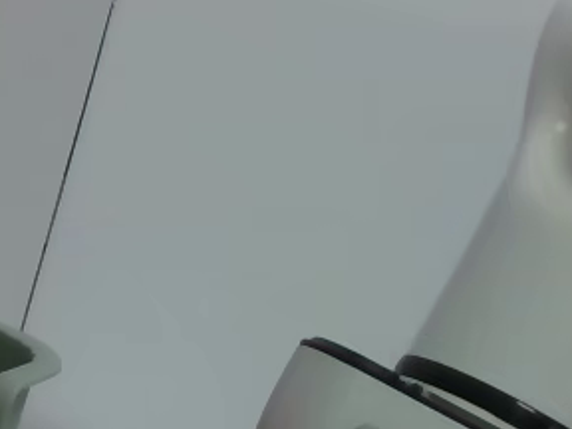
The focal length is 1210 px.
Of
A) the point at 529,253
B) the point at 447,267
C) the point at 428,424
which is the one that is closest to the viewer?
the point at 428,424

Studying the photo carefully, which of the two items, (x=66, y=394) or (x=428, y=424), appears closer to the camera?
(x=428, y=424)

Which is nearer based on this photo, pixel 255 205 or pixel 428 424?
pixel 428 424

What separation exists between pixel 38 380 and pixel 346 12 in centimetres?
61.7

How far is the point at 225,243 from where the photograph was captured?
0.942 meters

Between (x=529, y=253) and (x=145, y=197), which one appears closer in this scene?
(x=529, y=253)

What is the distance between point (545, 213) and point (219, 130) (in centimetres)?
60.3

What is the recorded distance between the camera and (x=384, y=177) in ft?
3.018

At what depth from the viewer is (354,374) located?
0.316m

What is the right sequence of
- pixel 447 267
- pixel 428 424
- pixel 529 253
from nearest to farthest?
pixel 428 424 < pixel 529 253 < pixel 447 267

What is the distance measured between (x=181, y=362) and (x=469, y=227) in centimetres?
24.4

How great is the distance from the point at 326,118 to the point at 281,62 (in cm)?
5.5

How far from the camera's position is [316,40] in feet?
3.053

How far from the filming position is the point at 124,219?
95.7cm

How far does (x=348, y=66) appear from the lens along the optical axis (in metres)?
0.926

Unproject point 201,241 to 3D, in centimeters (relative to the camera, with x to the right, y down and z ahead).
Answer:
(-6.6, 2.1, 94.5)

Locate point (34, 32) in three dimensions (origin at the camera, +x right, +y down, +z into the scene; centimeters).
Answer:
(-18.6, -13.5, 89.8)

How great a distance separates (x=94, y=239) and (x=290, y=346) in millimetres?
180

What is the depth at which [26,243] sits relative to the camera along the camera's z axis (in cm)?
98.6

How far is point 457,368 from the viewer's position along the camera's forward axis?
349 mm

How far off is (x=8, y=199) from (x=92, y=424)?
0.193 meters

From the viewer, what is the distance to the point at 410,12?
3.012 ft

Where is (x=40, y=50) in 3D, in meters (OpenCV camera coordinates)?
(-0.185, -0.124, 0.915)
